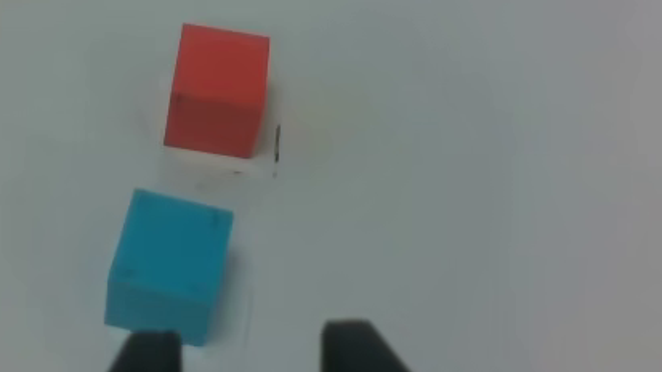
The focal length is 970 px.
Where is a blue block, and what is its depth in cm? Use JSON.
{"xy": [172, 247], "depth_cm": 36.3}
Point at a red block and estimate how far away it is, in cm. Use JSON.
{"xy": [218, 87], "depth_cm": 40.7}
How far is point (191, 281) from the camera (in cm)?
35.6
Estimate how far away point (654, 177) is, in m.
0.462
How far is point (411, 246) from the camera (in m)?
0.417
